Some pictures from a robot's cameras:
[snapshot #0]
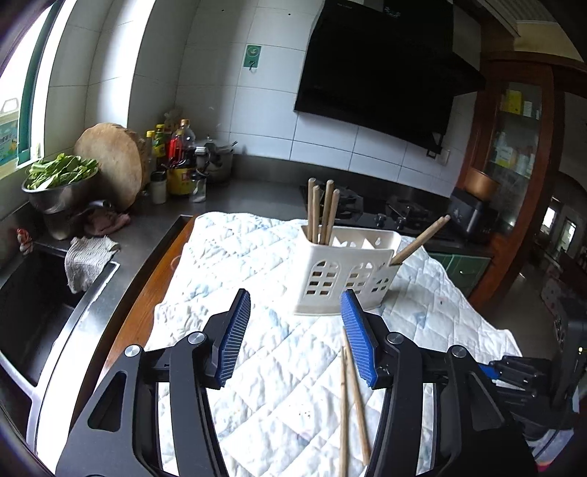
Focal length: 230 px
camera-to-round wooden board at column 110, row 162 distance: 0.485 m
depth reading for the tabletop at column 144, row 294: 0.339 m
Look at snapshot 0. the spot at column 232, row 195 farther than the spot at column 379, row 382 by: 0.816 m
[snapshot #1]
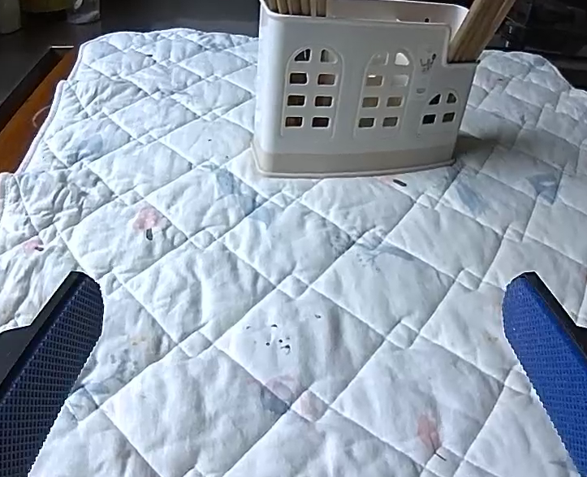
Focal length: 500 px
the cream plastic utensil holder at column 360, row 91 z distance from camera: 0.384 m
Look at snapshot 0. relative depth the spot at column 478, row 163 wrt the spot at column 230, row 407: 0.879 m
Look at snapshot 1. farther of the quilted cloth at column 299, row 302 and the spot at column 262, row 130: the spot at column 262, row 130
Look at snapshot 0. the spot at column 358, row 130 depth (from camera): 1.082 m
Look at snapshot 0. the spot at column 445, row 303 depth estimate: 0.453 m
